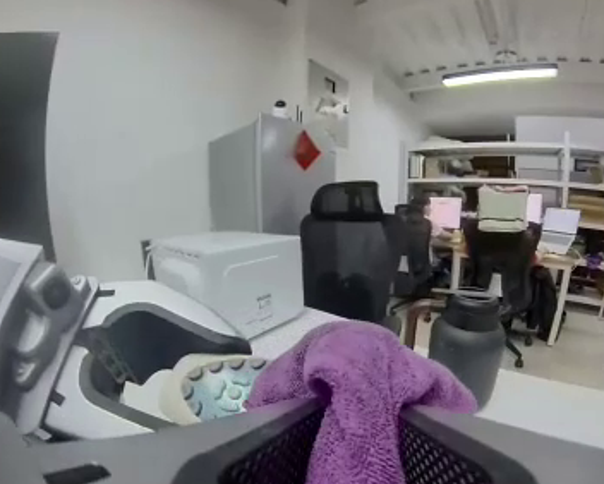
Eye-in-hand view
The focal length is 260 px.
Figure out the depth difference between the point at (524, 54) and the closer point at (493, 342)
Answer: 5.1 ft
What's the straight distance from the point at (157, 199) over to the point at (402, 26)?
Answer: 8.8 ft
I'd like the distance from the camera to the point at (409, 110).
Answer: 10.7 ft
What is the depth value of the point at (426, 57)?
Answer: 8.3 ft
